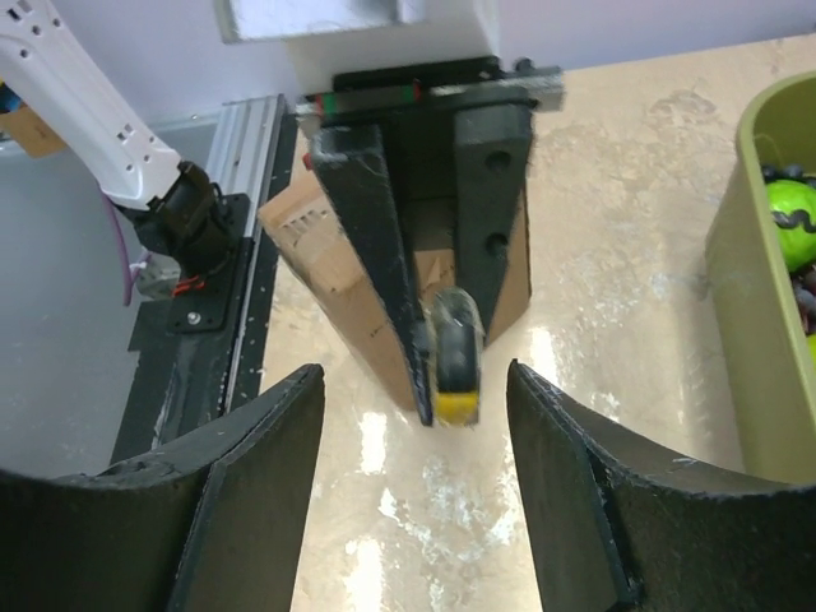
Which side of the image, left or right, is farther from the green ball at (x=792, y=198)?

left

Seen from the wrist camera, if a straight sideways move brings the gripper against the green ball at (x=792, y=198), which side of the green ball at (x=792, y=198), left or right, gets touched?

left

